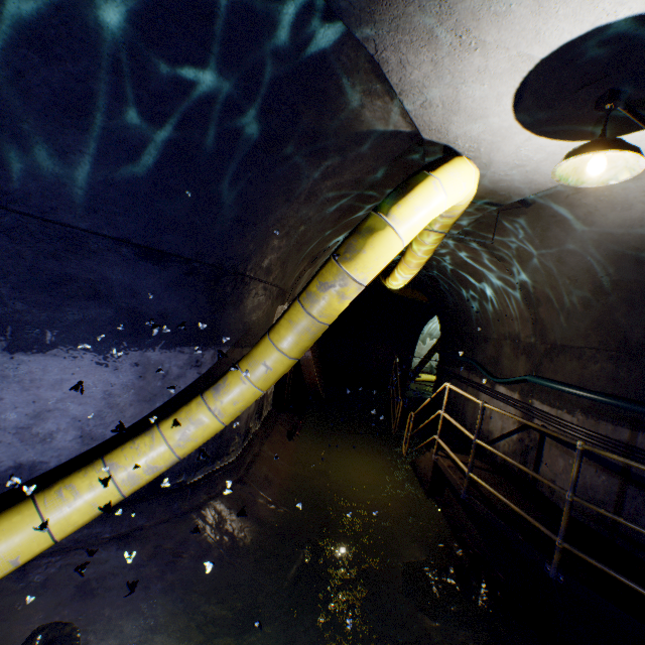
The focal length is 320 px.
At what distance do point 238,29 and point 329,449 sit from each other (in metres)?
6.88

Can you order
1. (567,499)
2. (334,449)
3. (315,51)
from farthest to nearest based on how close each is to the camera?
(334,449), (567,499), (315,51)

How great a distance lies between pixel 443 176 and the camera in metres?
2.63

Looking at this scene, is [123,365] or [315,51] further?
[123,365]

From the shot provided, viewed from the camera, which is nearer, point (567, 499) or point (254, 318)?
point (567, 499)

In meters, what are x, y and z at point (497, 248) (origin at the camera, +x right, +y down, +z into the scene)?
(2.88, -1.22, 5.31)

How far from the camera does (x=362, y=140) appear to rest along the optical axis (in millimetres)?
3145

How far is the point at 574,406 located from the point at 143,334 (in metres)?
5.57

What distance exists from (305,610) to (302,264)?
4.32m

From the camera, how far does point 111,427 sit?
9.96ft

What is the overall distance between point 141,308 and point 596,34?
374 centimetres

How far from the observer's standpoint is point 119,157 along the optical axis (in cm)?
251

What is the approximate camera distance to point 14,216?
2.34 m

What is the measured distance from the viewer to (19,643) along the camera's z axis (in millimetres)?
2281

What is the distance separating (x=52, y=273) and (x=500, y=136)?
12.7 feet

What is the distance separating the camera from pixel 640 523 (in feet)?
12.0

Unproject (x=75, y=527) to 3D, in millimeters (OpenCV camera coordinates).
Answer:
(-1918, 1590, 2500)

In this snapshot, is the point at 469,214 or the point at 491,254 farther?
the point at 491,254

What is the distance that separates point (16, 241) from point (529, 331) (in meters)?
6.82

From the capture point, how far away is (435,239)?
15.4 feet

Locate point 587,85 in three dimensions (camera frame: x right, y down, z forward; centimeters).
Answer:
(173, -155, 211)

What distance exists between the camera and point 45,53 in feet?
6.48

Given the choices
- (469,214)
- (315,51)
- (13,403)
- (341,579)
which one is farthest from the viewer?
(469,214)
